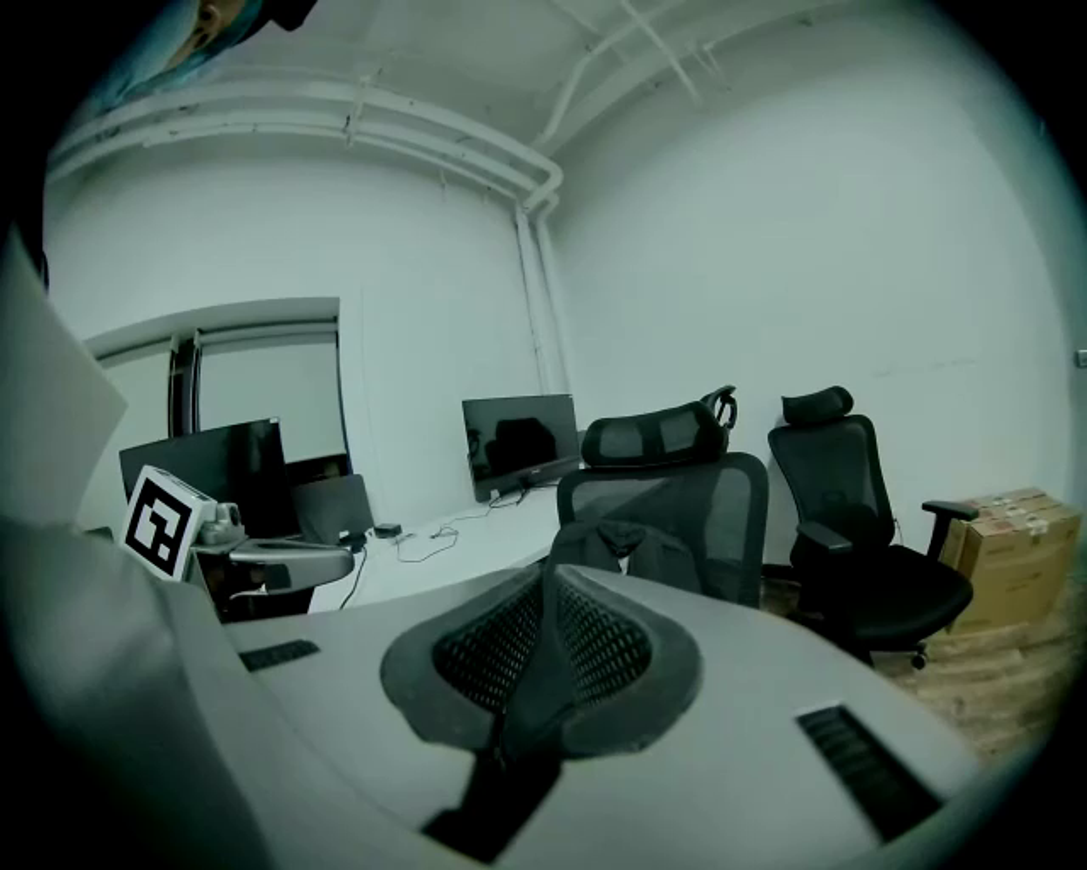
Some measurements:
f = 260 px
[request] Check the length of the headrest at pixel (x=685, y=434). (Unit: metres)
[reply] Somewhere around 0.389 metres.
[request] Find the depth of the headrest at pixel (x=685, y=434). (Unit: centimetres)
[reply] 65.1 centimetres from the camera.
